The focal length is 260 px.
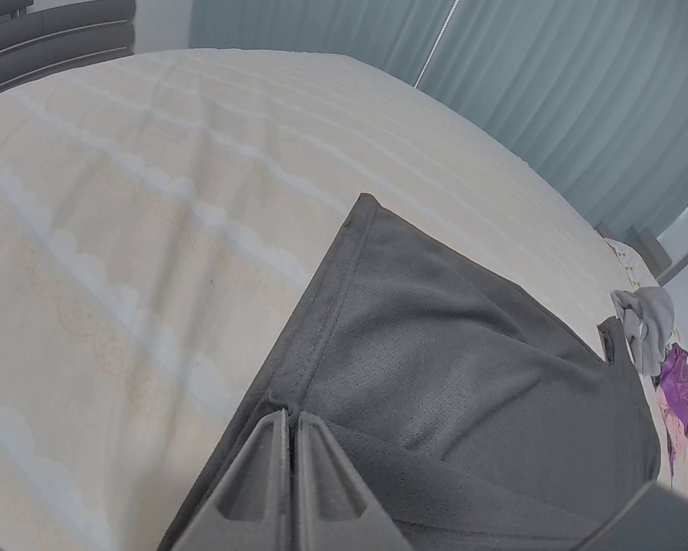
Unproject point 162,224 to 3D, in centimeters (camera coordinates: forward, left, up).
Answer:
(12.5, 10.2, 3.1)

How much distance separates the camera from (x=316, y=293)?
141 millimetres

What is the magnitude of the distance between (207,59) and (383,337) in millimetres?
551

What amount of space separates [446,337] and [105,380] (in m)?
0.175

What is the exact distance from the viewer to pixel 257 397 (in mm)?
97

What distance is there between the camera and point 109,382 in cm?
7.3

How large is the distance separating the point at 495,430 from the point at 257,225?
18.8cm

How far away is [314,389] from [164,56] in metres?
0.576

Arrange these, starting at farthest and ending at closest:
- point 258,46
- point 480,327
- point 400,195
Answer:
1. point 258,46
2. point 400,195
3. point 480,327

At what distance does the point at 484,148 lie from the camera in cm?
64.8

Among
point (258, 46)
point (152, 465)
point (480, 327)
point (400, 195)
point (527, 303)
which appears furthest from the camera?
point (258, 46)

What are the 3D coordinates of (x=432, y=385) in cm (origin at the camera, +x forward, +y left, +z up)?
(13.0, -4.8, -5.6)

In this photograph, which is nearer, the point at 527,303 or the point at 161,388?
the point at 161,388

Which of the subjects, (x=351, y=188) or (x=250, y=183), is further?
(x=351, y=188)

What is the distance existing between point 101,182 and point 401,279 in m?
0.208

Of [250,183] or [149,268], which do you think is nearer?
[149,268]

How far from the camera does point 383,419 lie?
0.109 m

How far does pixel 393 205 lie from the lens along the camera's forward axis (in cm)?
23.6

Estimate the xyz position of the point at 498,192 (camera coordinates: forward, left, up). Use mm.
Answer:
(423, -270, 141)

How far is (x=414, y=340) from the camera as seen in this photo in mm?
143

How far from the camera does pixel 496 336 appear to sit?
0.172 meters

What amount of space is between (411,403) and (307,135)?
26.0cm

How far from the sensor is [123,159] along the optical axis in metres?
0.140
